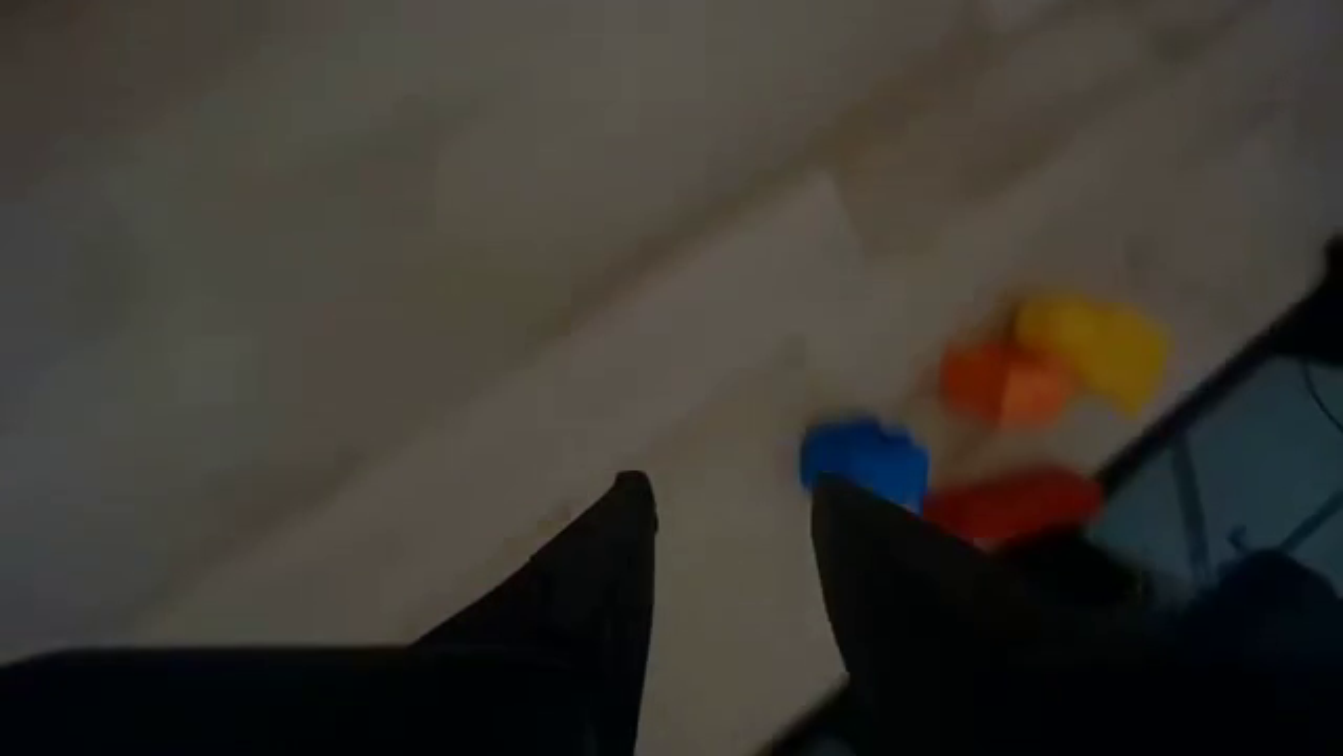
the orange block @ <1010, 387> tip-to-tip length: 0.047 meters
